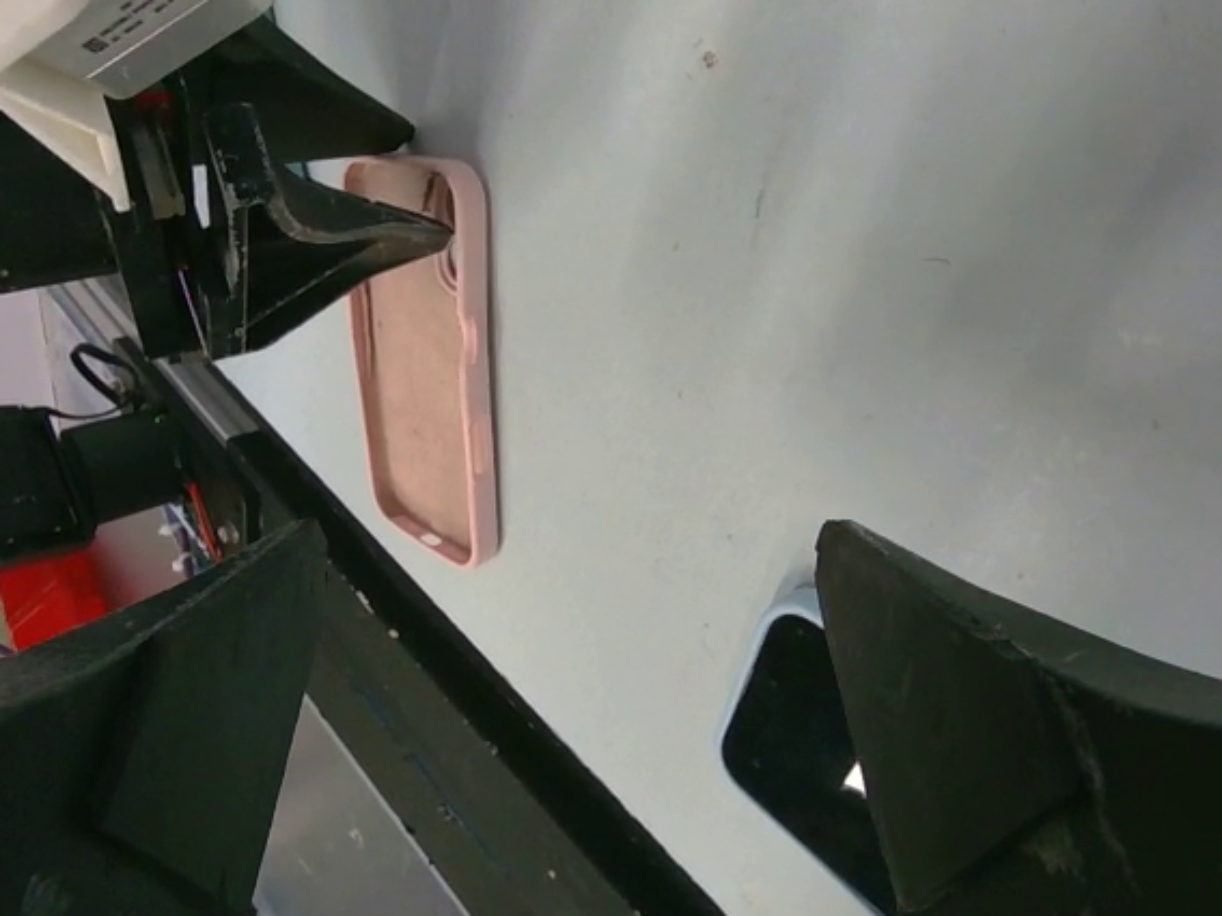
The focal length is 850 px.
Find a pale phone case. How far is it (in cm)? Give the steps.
Pixel: (419, 313)
Edge pixels: (412, 157), (434, 549)
Apparent size = √((434 − 412)² + (549 − 157)²) = 393 px
Physical size ≈ 15.3 cm
Depth = focal length × physical size ÷ apparent size = 850 × 15.3 ÷ 393 = 33.1 cm
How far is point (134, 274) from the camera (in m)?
0.205
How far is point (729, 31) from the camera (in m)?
0.196
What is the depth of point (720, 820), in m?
0.274
